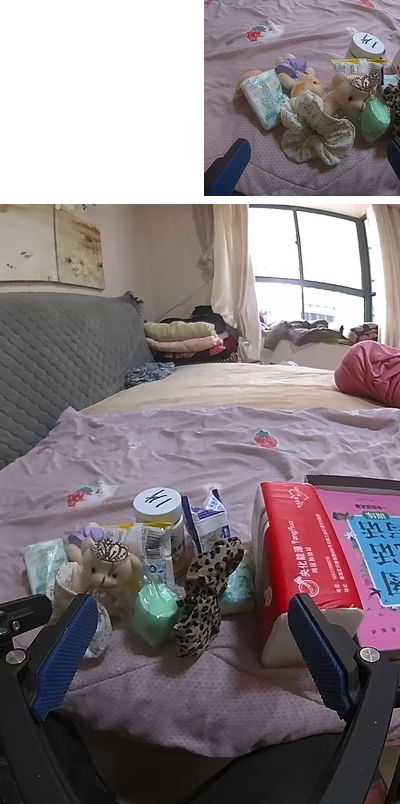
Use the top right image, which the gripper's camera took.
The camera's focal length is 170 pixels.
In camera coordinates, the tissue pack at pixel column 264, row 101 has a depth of twenty-two centimetres.
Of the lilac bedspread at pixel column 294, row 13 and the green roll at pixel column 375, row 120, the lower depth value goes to the green roll.
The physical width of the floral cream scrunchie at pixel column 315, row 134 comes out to ten centimetres.
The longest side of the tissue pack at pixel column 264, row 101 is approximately seven centimetres.
